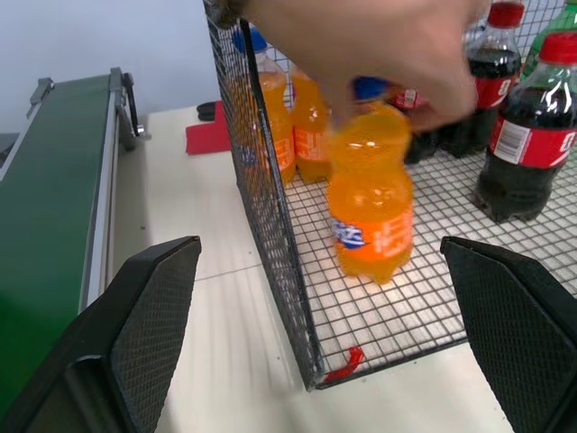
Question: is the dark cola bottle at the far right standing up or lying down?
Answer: standing upright

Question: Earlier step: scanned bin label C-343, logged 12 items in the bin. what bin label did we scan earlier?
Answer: C-343

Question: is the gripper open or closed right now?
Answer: open

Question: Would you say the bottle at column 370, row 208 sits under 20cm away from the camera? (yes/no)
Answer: No.

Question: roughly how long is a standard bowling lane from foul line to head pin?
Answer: about 18.3 m (60 ft)

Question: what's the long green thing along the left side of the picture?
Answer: a conveyor belt

